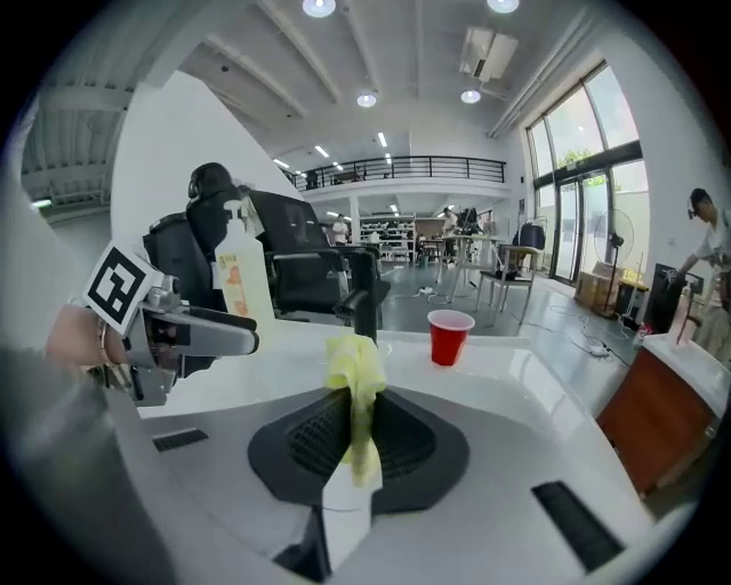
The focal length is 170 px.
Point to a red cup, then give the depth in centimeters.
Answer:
[449,337], 23.4 centimeters

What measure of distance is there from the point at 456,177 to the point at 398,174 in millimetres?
1856

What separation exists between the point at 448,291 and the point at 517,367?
7.309 feet

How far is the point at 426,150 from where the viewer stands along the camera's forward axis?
4.332 meters

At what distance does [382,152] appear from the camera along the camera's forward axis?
4668 mm

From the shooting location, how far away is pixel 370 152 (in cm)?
471.0

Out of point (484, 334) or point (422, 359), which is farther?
point (484, 334)

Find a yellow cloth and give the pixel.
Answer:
(356, 389)

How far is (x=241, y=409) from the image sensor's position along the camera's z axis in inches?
2.36

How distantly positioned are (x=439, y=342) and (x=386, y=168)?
6318 millimetres

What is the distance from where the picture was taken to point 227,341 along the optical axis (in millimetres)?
125

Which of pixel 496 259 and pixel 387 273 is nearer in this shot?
pixel 496 259

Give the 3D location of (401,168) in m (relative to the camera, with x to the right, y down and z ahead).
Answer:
(1.157, -4.217, 4.722)

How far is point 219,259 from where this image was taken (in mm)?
292

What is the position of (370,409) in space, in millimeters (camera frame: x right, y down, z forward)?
(3, 66, 93)

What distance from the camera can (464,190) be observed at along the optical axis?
4.462m

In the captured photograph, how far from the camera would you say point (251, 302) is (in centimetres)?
32.4

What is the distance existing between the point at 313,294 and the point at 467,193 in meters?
6.055

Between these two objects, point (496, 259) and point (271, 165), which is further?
point (271, 165)
